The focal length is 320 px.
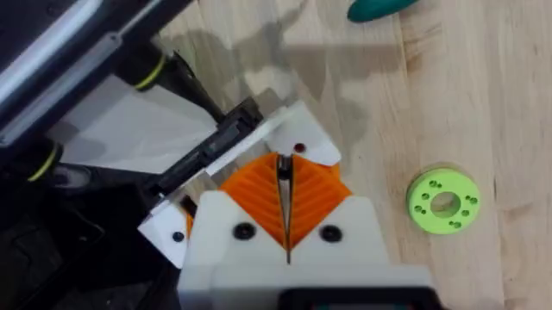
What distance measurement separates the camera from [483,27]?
0.366 metres

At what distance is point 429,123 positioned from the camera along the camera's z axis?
0.400m

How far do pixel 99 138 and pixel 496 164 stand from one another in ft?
1.472

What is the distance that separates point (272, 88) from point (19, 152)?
1.007 ft

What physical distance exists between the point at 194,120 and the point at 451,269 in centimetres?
43.9

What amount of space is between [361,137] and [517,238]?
262 mm

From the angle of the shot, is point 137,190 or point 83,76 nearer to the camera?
point 83,76

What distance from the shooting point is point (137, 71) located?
0.386 ft

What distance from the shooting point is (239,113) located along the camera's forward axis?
0.714 feet

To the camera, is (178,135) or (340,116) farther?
(340,116)

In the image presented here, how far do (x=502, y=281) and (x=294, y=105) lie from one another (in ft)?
1.457

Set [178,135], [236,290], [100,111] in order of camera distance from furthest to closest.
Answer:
[178,135] > [100,111] > [236,290]

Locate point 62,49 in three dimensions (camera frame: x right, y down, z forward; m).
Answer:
(-0.070, -0.033, 0.102)

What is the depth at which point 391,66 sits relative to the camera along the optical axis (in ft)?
1.262

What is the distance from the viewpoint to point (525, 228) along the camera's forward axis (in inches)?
16.91

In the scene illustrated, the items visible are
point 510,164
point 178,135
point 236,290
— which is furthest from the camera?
point 510,164

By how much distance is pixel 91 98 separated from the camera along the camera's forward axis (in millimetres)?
132

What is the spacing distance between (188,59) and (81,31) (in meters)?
0.313

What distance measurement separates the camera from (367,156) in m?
0.417

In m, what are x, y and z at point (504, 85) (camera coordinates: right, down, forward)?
(0.272, -0.079, 0.382)

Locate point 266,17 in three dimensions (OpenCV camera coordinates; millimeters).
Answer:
(-17, -160, 379)

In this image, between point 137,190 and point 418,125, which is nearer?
point 418,125

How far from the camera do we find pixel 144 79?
0.396 ft
